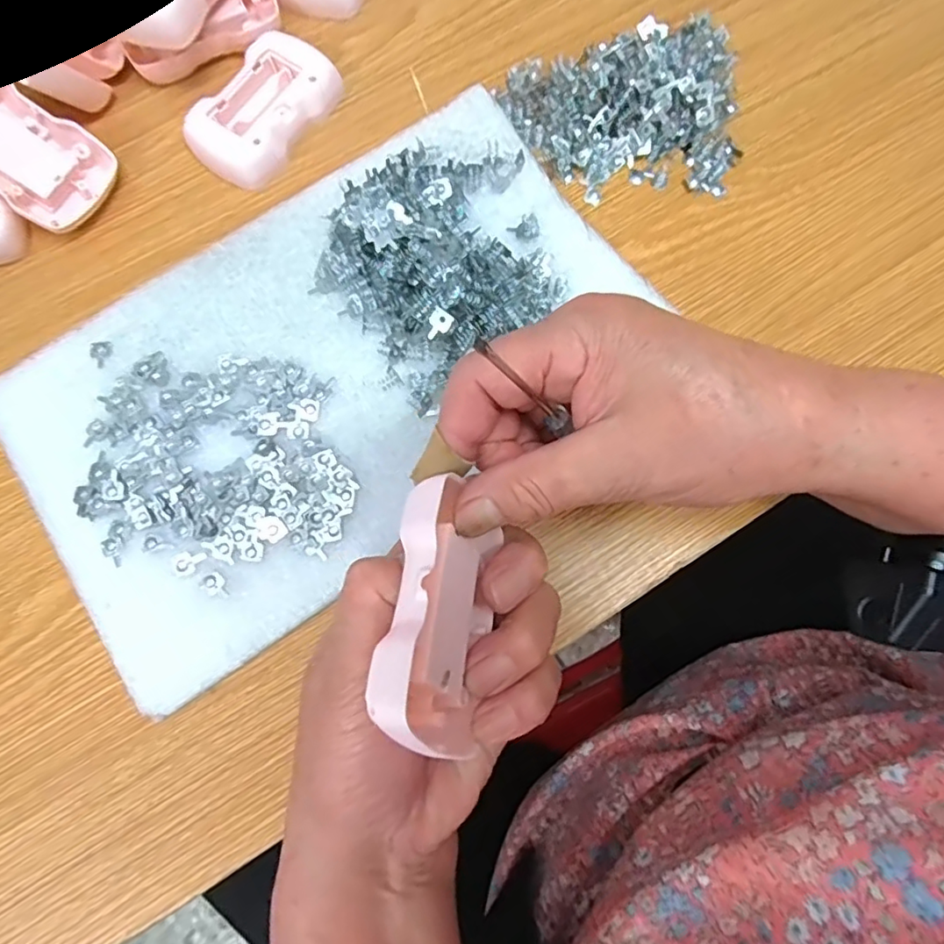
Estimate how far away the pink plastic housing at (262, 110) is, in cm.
32.1
